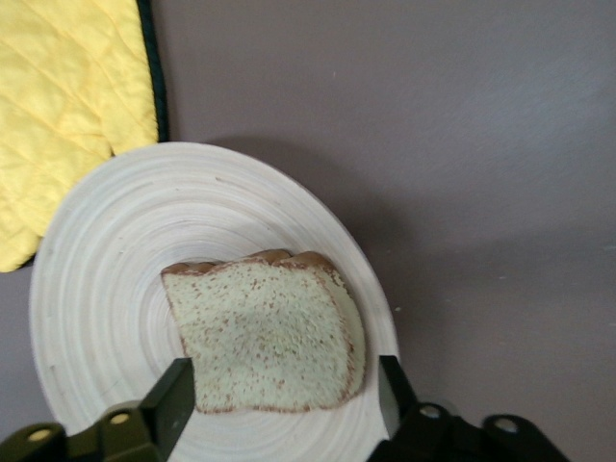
Prompt: Depth reading at the spot at (321,346) (cm)?
Response: 23.1

Prompt: Depth ordering question: the spot at (114,127) in front of the spot at (234,286) relative to the camera?
Response: no

Prompt: Find the distance between the spot at (352,412) and the camera. Answer in cm.
Response: 24.5

Prompt: what depth is the spot at (304,291) at
Answer in cm.
Response: 23.0

Prompt: Distance between the spot at (168,419) and the spot at (114,127) please
Answer in cm.
Response: 24.3

Prompt: Camera distance of the spot at (153,22) (cm)?
Response: 28.4

Prompt: What is the distance between the spot at (321,346) and the spot at (352,412), measured point to point (cm)?
Response: 5.4

